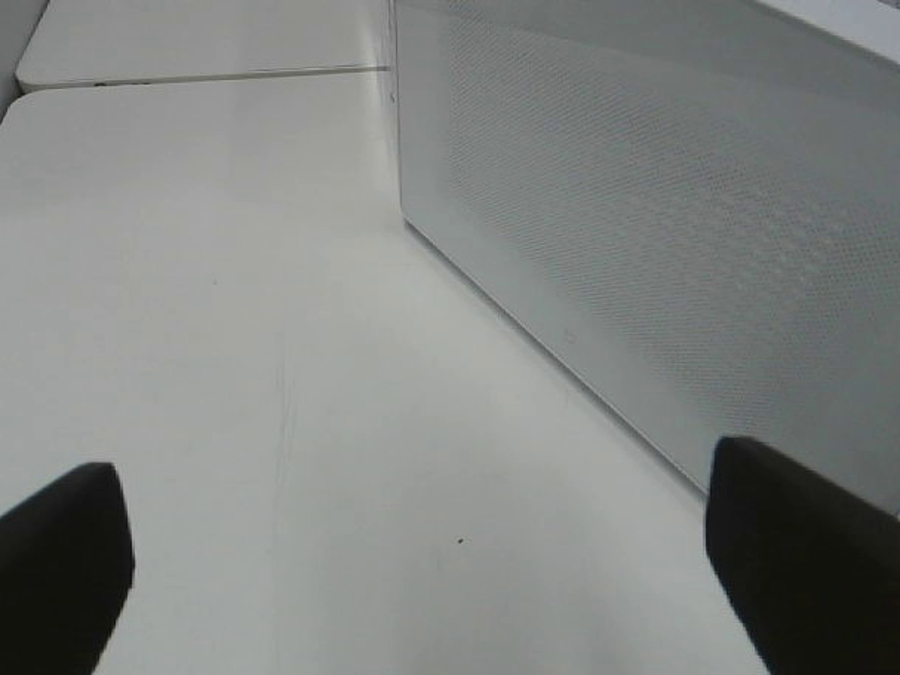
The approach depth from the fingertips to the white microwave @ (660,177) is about 0.216 metres.
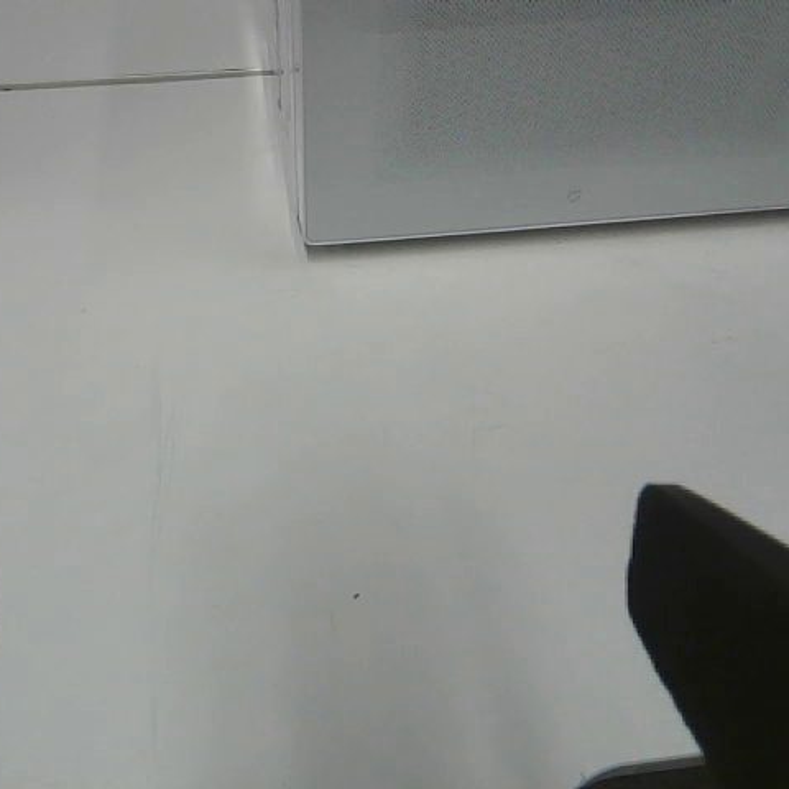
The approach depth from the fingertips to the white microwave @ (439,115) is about 0.384 metres.
